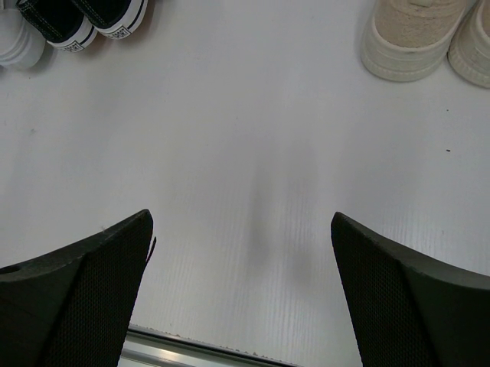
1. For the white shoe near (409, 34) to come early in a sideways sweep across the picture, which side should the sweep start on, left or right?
right
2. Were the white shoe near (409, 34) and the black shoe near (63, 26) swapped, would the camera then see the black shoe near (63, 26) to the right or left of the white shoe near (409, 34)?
right
